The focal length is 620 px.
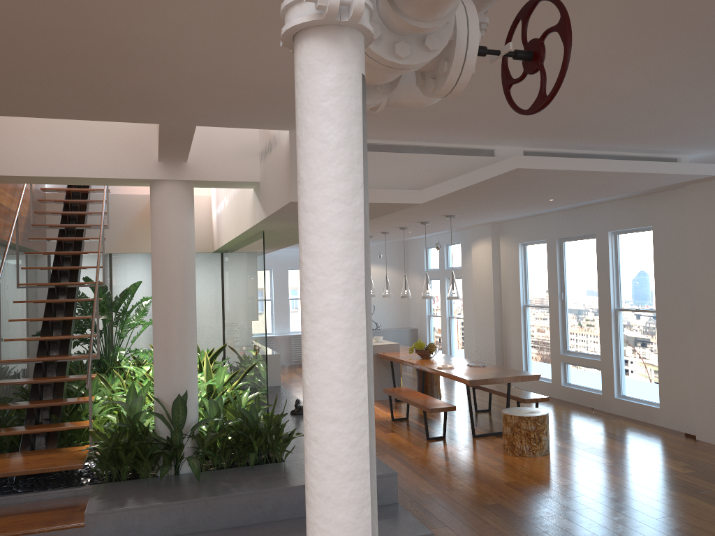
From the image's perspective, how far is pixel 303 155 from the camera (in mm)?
890

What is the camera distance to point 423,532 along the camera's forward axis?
395cm

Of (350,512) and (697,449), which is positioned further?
(697,449)

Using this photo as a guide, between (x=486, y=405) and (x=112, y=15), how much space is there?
760 cm

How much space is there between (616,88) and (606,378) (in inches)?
226

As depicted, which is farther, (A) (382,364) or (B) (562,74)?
(A) (382,364)

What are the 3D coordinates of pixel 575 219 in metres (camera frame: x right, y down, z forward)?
(3.01, -0.67, 8.58)

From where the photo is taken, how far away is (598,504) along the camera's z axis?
4.75m

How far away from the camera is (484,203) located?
623cm

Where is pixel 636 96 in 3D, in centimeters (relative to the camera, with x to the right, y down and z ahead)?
(149, -92, 331)

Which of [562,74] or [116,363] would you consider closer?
[562,74]

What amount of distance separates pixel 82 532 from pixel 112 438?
76 cm

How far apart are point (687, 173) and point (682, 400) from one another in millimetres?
3215

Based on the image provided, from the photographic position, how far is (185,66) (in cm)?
267

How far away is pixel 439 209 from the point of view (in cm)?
660

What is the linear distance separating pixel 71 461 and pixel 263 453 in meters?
1.38

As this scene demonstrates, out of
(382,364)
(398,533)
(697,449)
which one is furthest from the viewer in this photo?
(382,364)

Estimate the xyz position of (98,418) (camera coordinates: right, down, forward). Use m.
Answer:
(-2.30, 1.34, 5.50)

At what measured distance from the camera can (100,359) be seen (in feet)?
24.4

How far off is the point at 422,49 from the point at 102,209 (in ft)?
19.6

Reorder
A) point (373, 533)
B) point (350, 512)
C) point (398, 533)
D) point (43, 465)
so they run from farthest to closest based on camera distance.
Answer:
point (43, 465) → point (398, 533) → point (373, 533) → point (350, 512)

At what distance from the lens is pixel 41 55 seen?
8.20ft

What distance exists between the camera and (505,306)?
406 inches
